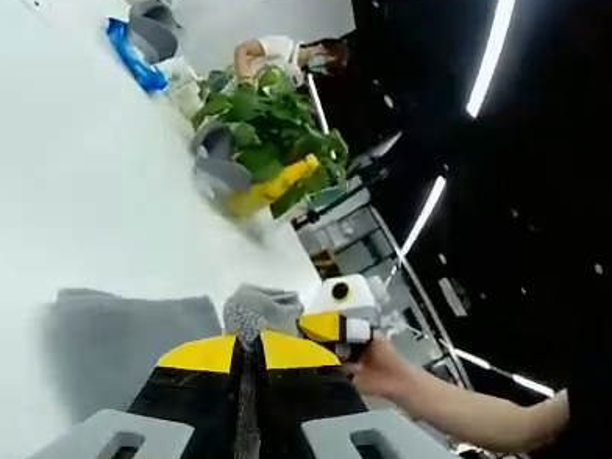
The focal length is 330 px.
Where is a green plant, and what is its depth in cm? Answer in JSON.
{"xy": [269, 119], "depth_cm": 67.2}
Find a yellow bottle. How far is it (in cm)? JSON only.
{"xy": [245, 202], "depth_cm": 67.2}
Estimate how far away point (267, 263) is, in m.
0.74
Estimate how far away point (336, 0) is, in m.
3.28
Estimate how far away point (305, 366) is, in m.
0.08
